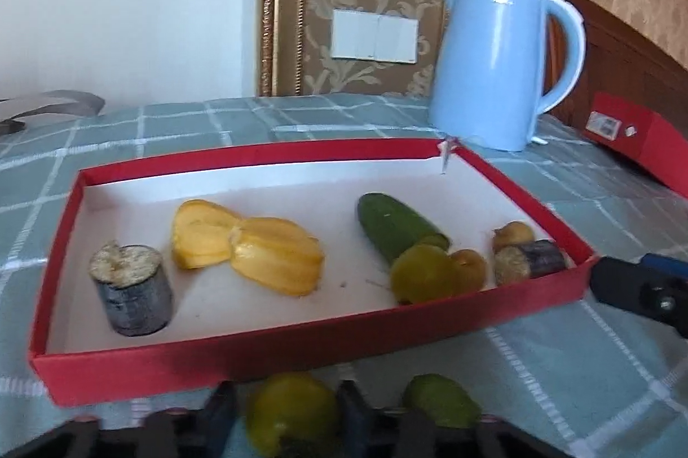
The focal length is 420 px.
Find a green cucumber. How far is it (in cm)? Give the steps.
Location: (392, 226)
Edges: (377, 250), (416, 211)
Size in the image = √((416 − 377)² + (250 − 211)²) = 55 px
True size ≈ 3.3 cm
Depth = focal length × true size / size in the image = 420 × 3.3 / 55 = 25.2 cm
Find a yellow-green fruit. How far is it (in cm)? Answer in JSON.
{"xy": [292, 420], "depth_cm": 12.5}
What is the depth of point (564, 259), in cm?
21.1
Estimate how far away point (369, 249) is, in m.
0.260
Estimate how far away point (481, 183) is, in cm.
31.9
